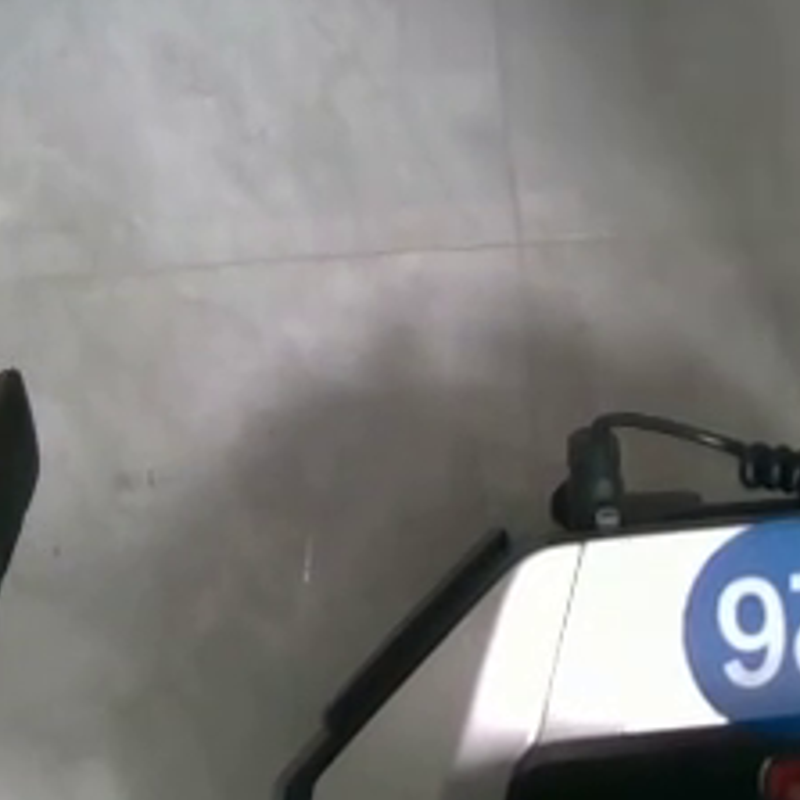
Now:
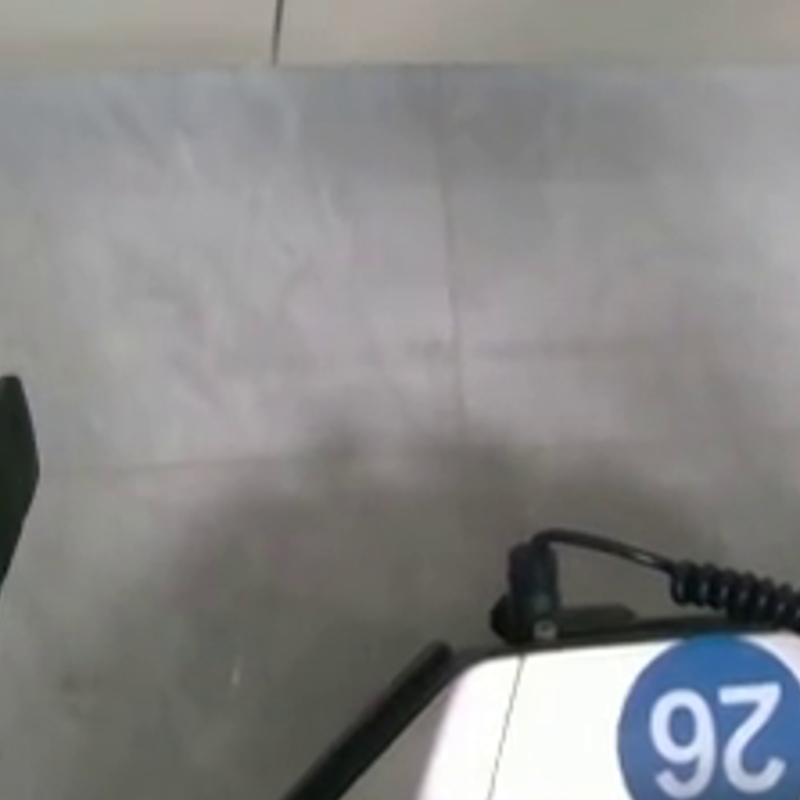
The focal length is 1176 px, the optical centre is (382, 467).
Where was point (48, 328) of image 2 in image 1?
[88, 125]
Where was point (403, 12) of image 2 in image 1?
out of view
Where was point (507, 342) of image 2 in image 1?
[560, 129]
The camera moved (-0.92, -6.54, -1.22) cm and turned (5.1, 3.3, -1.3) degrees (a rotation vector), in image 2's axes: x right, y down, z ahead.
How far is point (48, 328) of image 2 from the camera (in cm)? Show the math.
Match in image 1: (88, 125)
Lens distortion: small
Without the rotation = (88, 125) rotated by (-5.1, -3.3, 1.3) degrees = (29, 224)
Disparity in y = 224 - 328 = -104 px
Pixels from centre = 224 - 467 = -243 px
Depth = (focal length * move down - pixels from centre * move ahead) / disparity = (1176 * (-6.54) - (-243) * (-1.22)) / (-104) = (-7691.04 - 296.46) / (-104) = -7987.5 / (-104) = 76.8 cm
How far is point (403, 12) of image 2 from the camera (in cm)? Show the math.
Match in image 1: out of view, so can't triangulate
Estimated depth ~ 59.2 cm
